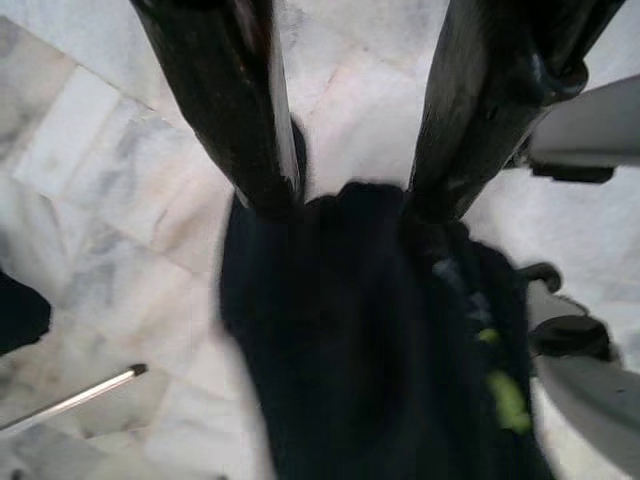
Who's closer to the camera, the point at column 205, row 465 or the point at column 589, row 290?
Answer:
The closer one is the point at column 589, row 290.
the point at column 511, row 191 vs the point at column 164, row 402, which is further away
Answer:
the point at column 164, row 402
Checking: how far is the point at column 126, row 42 from my camera right now in inches?
Answer:
About 30.2 inches from the camera.
Give the depth of the point at column 348, row 151 relative to the camera. Report lengths in inches.
Answer:
28.6 inches, roughly.
Along the viewing direction, how far away is the point at column 188, row 266 in inches?
Answer:
Close to 32.0 inches.
